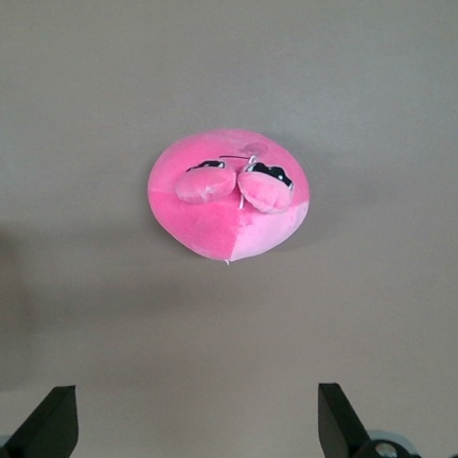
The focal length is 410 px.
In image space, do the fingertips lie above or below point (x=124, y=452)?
In the image, the fingertips are above point (x=124, y=452).
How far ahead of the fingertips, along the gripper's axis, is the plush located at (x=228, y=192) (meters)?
Around 0.233 m to go.
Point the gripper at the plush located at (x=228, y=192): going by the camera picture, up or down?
In the picture, up.
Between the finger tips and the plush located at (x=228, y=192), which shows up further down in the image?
The finger tips are further down in the image.
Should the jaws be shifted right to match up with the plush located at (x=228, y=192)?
yes
